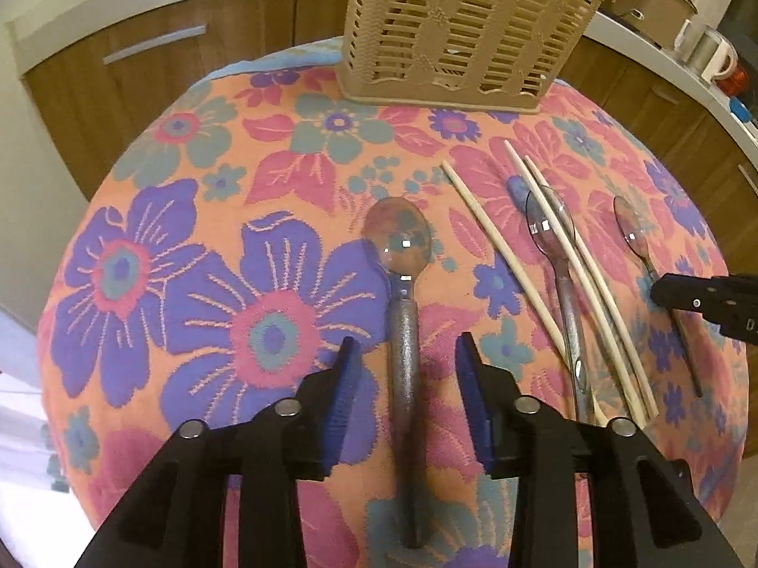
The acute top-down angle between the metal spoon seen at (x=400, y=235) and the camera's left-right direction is 85°.
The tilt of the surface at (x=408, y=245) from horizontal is 7°.
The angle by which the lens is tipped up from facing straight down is 27°.
